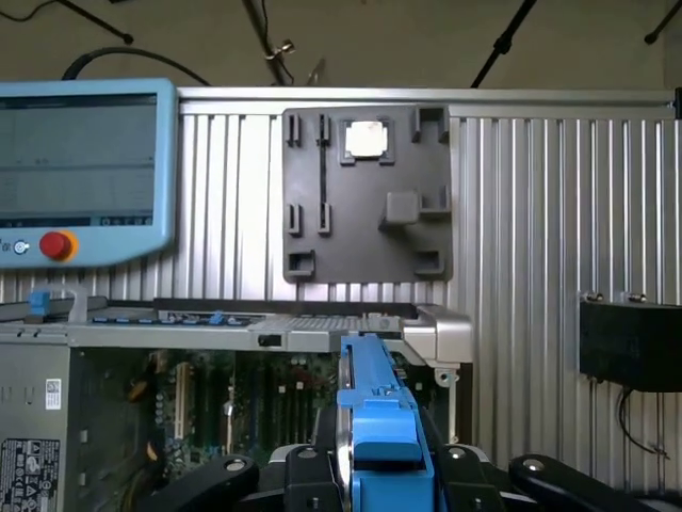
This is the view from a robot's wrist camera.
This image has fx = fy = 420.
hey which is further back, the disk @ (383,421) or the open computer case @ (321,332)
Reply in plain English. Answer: Of the disk @ (383,421) and the open computer case @ (321,332), the camera is farther from the open computer case.
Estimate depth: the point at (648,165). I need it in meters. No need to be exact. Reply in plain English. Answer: The range from the camera to the point at (648,165) is 0.51 m.
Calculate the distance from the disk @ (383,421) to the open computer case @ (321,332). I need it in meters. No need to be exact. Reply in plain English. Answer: The vector from the disk @ (383,421) to the open computer case @ (321,332) has a length of 0.25 m.
